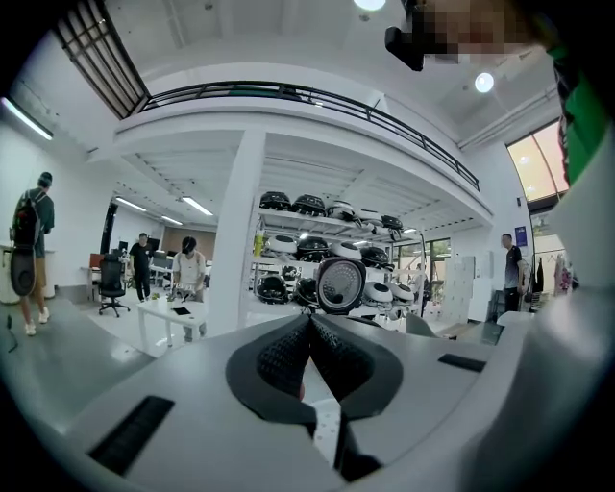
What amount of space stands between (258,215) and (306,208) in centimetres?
47.7

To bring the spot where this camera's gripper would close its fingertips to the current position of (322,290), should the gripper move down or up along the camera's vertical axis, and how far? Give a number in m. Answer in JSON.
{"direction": "down", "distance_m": 0.158}

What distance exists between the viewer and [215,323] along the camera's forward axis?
965 millimetres

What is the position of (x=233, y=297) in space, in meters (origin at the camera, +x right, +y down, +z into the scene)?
(-0.565, 0.410, 1.031)

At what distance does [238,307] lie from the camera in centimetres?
109.6

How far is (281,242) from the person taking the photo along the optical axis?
1.281 m

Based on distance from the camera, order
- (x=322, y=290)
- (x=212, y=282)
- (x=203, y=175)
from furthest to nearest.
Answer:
(x=203, y=175) > (x=212, y=282) > (x=322, y=290)

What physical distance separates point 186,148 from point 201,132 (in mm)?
849

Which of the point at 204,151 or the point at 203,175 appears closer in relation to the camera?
the point at 204,151

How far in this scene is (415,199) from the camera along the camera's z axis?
8.498 ft

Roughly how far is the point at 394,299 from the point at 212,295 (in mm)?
1885

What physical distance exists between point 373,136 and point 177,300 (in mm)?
3118

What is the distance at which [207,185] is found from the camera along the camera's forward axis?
2.764 m

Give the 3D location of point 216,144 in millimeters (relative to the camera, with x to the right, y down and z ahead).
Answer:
(-1052, -1183, 1344)

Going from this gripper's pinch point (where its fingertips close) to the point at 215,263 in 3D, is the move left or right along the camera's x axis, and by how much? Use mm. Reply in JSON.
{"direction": "left", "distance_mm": 708}

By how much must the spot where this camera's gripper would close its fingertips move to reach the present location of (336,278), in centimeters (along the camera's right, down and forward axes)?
(13.7, 10.5, 56.6)

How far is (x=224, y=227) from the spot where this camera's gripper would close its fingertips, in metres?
1.162

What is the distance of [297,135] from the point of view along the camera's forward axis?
124.6 centimetres

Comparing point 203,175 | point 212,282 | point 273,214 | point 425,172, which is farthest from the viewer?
point 203,175

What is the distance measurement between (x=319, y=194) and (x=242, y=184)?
2154mm

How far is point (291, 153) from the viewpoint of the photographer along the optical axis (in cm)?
182.3

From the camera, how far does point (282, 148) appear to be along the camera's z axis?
4.727ft

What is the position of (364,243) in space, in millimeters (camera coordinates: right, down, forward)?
(885, -22, 2112)

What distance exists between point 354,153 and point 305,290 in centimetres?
155.6

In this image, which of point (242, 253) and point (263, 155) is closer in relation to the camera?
point (242, 253)

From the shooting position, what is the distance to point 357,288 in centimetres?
70.8

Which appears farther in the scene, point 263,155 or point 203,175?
point 203,175
